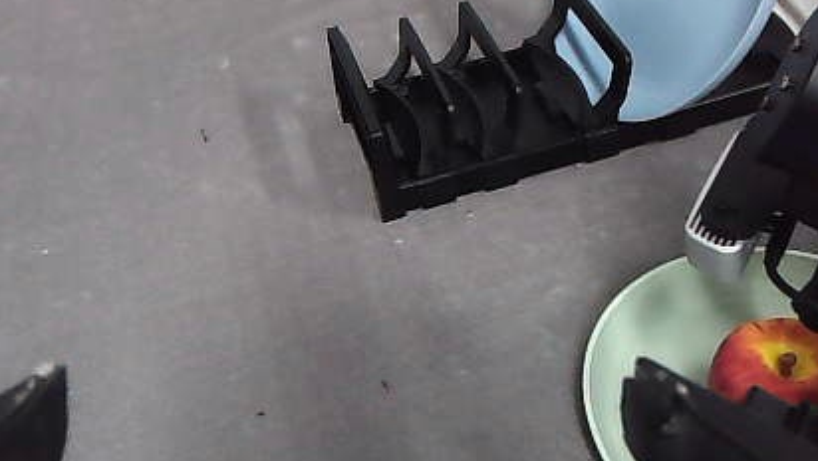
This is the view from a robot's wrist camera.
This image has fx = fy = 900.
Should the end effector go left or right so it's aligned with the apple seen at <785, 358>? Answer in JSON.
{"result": "right"}
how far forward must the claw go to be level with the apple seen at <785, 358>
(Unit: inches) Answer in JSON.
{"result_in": 11.1}
